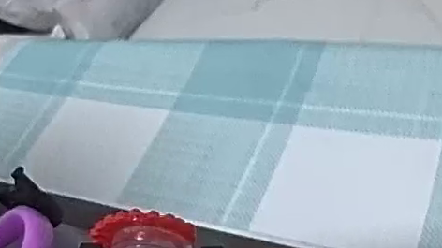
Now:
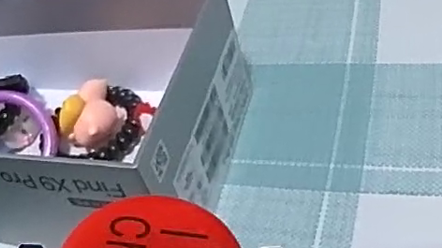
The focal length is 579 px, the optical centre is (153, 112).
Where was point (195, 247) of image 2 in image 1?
out of view
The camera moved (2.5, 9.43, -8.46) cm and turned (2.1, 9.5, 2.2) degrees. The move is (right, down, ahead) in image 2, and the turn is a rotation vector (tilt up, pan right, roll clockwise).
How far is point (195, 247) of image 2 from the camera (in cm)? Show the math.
In image 1: out of view, so can't triangulate
Depth ≈ 12.5 cm
